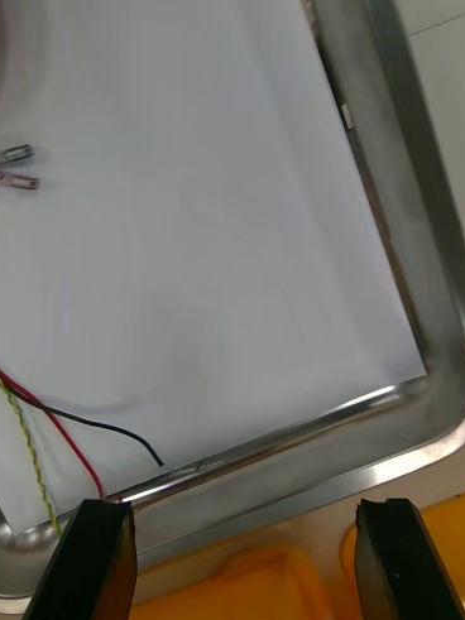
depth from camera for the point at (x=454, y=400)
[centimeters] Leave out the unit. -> 22.0
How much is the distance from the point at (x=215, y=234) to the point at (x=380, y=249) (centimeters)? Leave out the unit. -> 7.4
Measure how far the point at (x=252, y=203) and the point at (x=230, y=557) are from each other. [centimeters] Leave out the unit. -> 18.2
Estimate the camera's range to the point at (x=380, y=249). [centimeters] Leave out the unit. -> 21.9
